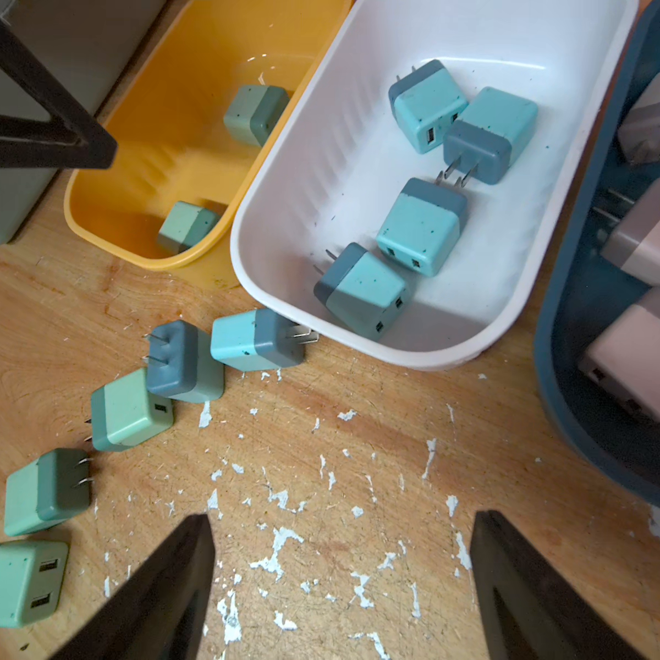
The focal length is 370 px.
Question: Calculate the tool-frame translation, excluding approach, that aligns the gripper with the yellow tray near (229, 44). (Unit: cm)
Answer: 11.0 cm to the left; 15.1 cm up

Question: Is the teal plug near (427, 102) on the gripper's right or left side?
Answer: Right

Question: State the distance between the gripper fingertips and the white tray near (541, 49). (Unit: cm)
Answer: Approximately 30.8 cm

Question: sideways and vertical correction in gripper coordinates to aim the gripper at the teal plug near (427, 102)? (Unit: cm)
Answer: 5.6 cm to the right; 10.0 cm up

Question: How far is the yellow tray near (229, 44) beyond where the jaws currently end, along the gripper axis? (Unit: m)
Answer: Approximately 0.361 m

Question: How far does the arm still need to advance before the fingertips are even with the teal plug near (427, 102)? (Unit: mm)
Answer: Approximately 223 mm

